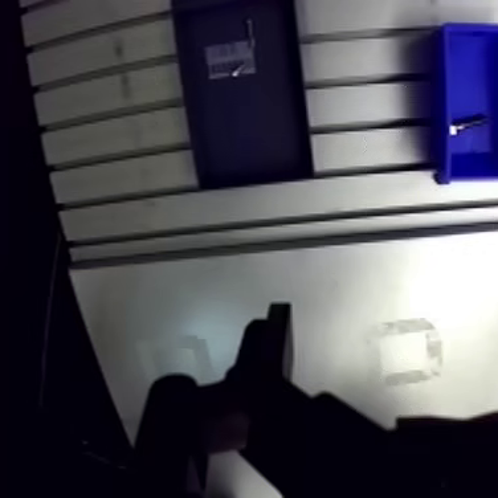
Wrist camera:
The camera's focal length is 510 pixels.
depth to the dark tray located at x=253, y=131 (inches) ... 21
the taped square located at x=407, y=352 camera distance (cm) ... 63
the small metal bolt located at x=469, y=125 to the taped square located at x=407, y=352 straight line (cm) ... 29
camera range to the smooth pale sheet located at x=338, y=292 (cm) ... 60
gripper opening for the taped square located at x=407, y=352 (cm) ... 8
